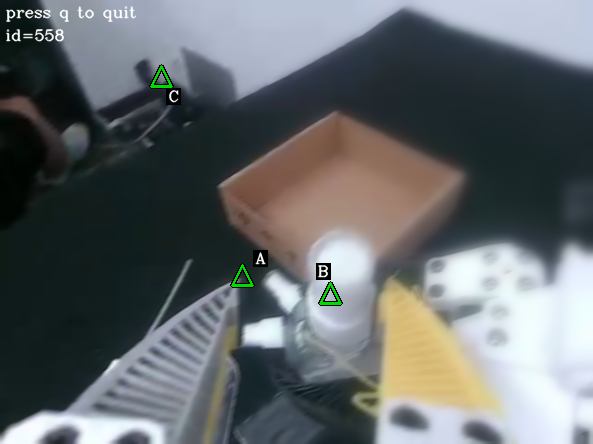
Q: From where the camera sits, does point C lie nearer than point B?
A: No
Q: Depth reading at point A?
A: 15.3 inches
